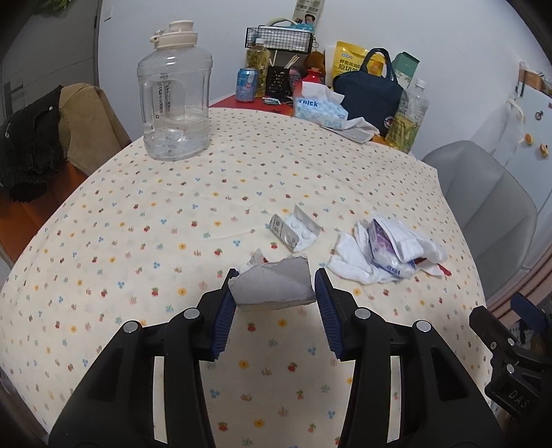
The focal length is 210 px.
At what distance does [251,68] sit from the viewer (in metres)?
0.547

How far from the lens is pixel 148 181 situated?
0.260 m

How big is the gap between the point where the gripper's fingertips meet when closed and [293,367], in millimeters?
80

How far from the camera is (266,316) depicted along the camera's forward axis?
16.3cm

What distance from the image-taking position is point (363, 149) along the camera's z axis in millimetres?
453

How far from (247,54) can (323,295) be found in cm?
78.6

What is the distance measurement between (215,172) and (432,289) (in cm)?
33.4

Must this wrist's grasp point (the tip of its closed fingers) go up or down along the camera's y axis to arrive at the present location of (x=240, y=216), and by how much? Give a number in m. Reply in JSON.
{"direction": "up", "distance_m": 0.039}

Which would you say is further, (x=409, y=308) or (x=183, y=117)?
(x=183, y=117)

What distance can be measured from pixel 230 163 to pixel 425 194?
1.289ft

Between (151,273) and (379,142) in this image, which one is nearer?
(151,273)

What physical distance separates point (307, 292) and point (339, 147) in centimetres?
40.1

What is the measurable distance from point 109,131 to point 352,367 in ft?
2.014

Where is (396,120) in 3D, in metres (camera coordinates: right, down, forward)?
(0.349, -0.288, 0.491)

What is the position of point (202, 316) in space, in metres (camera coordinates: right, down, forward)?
(-0.029, 0.038, 0.074)

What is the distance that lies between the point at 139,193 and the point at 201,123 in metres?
0.151

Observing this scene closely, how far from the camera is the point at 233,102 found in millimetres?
593

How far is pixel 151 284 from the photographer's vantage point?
0.530 ft

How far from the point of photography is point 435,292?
0.647ft

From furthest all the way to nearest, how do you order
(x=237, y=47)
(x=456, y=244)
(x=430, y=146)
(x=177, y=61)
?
1. (x=430, y=146)
2. (x=237, y=47)
3. (x=456, y=244)
4. (x=177, y=61)

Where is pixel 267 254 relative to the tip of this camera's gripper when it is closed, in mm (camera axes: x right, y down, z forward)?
(-8, -1, 77)

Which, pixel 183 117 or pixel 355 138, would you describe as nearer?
pixel 183 117

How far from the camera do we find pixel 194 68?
0.226m

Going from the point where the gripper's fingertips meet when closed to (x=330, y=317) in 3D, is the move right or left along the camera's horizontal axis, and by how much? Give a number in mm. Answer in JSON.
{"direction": "right", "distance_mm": 24}

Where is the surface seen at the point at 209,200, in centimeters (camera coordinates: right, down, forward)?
(-8.0, -2.4, 25.0)

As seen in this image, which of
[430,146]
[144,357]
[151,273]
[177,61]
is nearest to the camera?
[144,357]

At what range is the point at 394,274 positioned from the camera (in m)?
0.191
